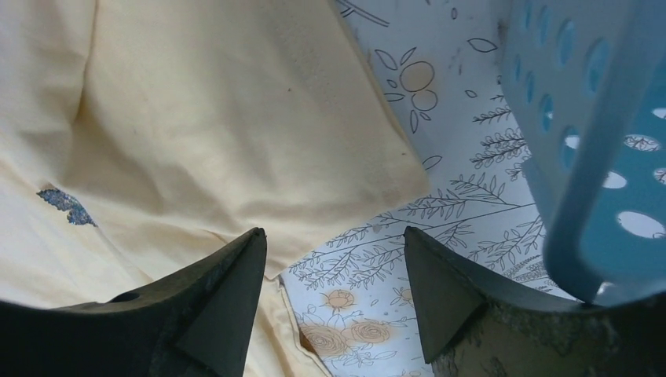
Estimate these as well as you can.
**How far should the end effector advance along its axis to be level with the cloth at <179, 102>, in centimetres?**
It's 4.5 centimetres.

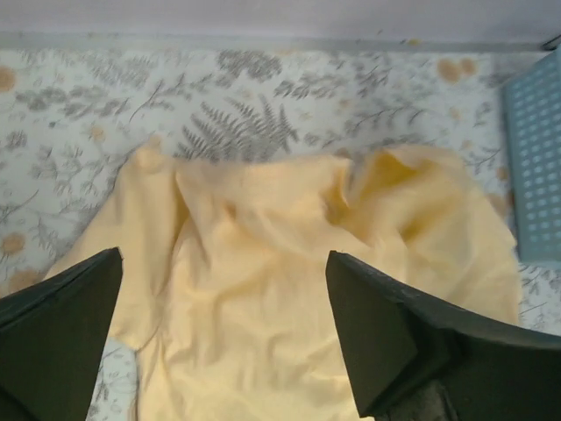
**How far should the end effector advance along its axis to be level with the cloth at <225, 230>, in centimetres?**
It's 11.8 centimetres.

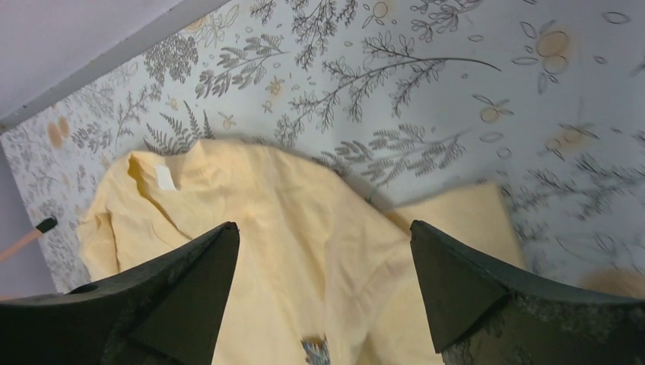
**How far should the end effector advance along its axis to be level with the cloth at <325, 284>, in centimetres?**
It's 3.0 centimetres.

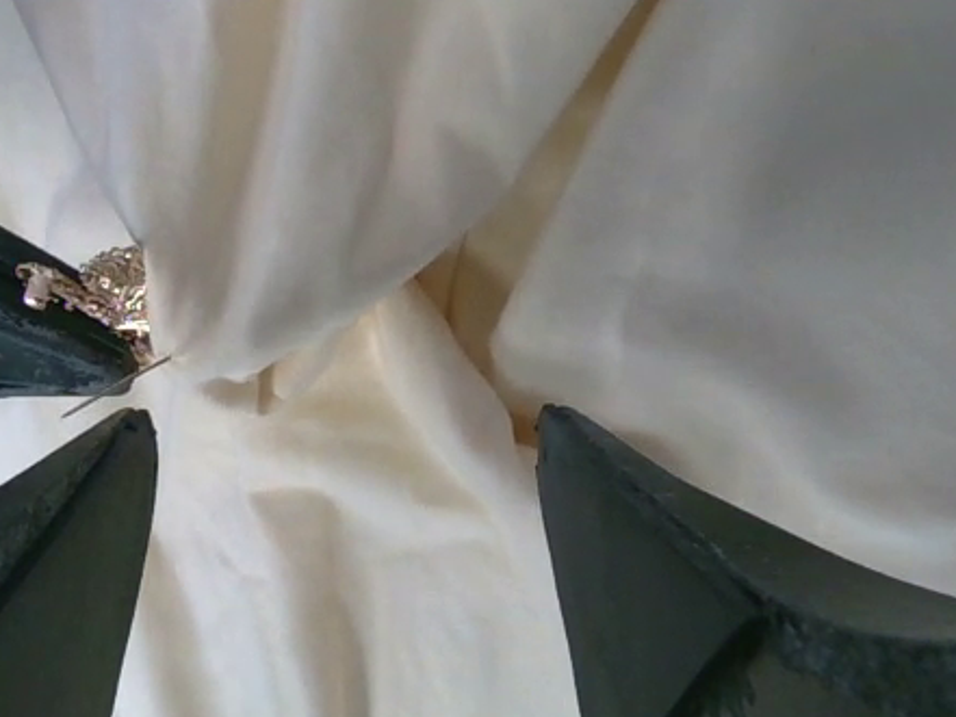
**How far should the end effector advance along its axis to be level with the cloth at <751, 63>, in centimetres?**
It's 4.4 centimetres.

